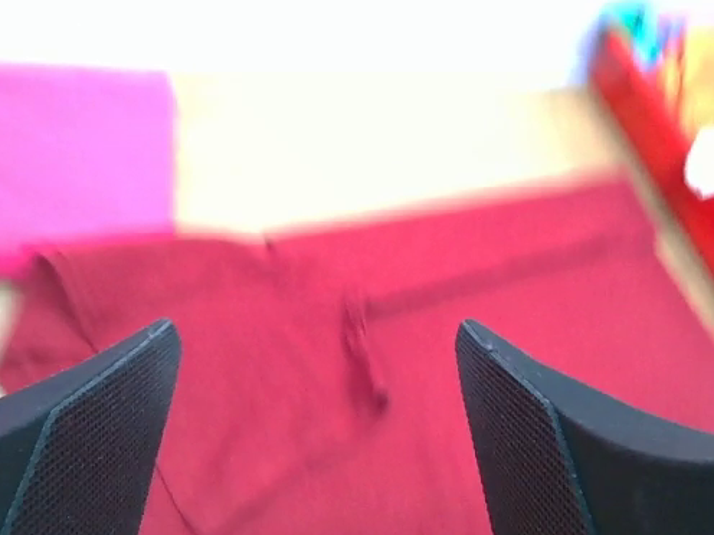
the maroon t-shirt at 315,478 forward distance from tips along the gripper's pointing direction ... 5.9 centimetres.
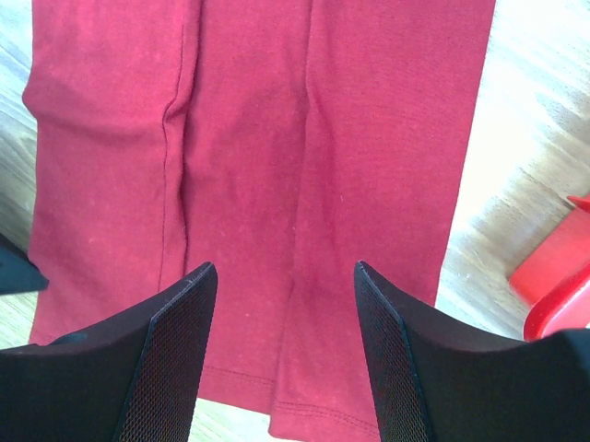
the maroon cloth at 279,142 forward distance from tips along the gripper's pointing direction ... 10.1 centimetres.
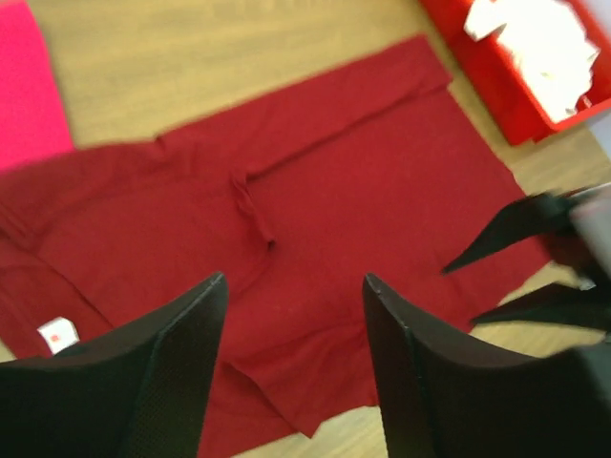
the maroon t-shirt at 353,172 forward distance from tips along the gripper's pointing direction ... 28.7 centimetres.
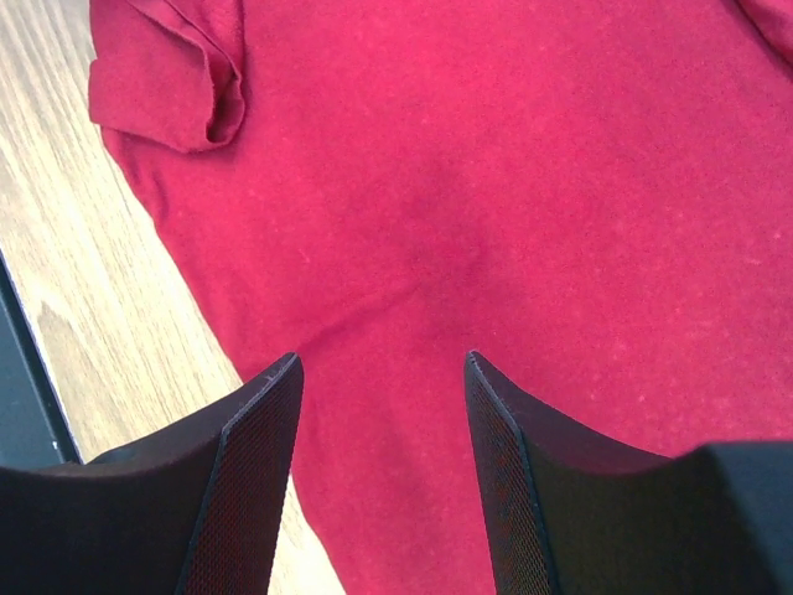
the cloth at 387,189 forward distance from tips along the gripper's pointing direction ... 12.4 centimetres.
